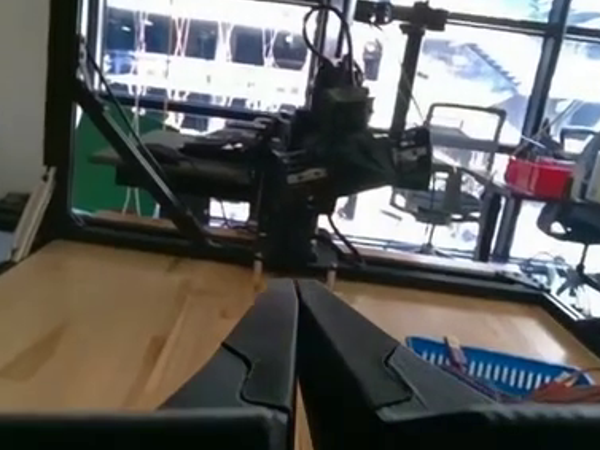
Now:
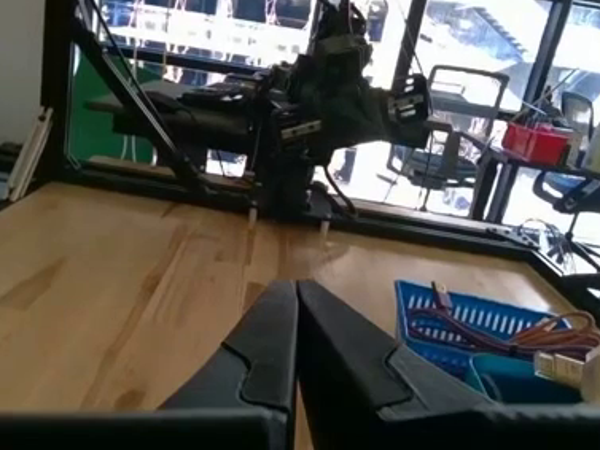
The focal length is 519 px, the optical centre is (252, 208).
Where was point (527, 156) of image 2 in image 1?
[531, 190]
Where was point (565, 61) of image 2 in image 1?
[560, 92]
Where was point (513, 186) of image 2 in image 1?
[518, 220]
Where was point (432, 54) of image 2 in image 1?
[428, 91]
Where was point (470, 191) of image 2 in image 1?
[475, 225]
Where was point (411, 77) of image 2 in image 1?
[413, 127]
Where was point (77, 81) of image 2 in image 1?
[78, 137]
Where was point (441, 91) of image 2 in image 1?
[440, 126]
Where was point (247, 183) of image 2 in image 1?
[251, 233]
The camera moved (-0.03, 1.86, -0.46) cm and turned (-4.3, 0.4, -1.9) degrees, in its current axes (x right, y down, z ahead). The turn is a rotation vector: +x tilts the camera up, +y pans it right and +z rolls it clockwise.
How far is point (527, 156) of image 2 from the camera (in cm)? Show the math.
Match in image 1: (531, 190)
Lens distortion: small
With the camera's turn undone = (531, 190) rotated by (4.3, -0.4, 1.9) degrees = (529, 160)
Shift in y = 160 - 156 = 4 px, too small to triangulate
Depth: about 225.7 cm
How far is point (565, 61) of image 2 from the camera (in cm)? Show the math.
Match in image 1: (560, 92)
Lens distortion: small
With the camera's turn undone = (560, 92) rotated by (4.3, -0.4, 1.9) degrees = (565, 61)
Shift in x = 565 - 565 = 0 px, too small to triangulate
Depth: about 344.0 cm
